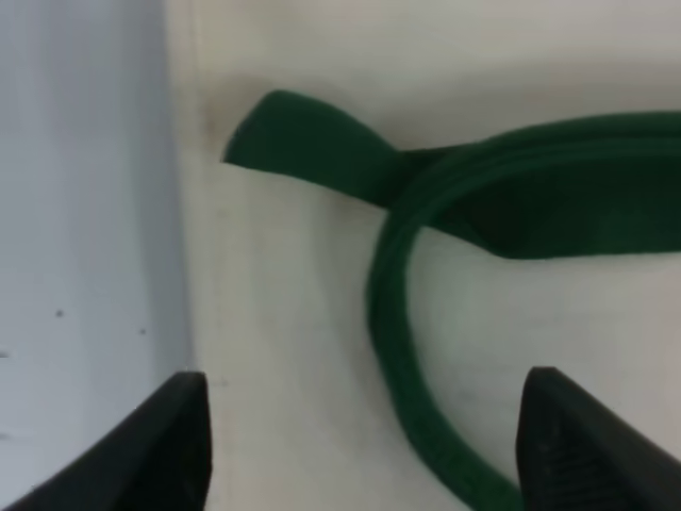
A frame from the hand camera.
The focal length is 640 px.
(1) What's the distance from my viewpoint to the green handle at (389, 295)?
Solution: roughly 242 millimeters
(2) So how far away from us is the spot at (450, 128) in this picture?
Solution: roughly 238 millimeters
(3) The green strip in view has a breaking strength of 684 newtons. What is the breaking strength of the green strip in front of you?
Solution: The green strip has a breaking strength of 684 newtons.
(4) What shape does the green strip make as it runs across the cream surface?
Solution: A curved, bending band
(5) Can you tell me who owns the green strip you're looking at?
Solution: No, I can't tell who owns it from the photo.
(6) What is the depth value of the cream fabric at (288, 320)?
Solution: roughly 251 millimeters
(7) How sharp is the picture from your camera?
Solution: Soft and somewhat blurry
